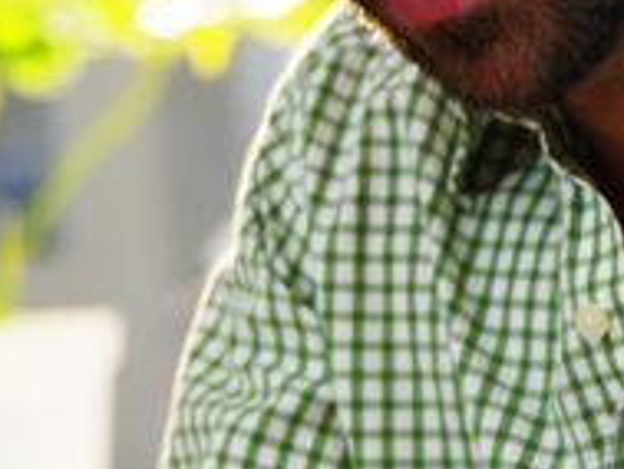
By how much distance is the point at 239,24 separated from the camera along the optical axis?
344 cm

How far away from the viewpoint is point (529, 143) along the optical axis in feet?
5.05

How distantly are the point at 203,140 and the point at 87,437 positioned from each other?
1.40 m

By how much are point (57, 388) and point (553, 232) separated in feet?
6.27

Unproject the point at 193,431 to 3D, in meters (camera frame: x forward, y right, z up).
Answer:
(1.61, -0.06, -0.11)

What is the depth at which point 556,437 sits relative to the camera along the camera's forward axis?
57.4 inches

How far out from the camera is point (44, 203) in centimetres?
405

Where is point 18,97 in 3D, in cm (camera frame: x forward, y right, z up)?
(502, -49, 23)

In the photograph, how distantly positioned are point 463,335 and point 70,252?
3341mm

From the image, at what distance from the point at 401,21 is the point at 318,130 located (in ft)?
0.71

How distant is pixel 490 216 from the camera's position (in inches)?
60.6

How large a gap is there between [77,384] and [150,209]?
1.39 metres

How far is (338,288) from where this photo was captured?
5.11 feet

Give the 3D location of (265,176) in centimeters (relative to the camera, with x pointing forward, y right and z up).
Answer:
(162, -2, 3)

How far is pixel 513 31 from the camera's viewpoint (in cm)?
138

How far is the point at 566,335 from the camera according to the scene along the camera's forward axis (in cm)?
144

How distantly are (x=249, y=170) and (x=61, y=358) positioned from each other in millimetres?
1766

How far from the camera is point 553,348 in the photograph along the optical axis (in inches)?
57.6
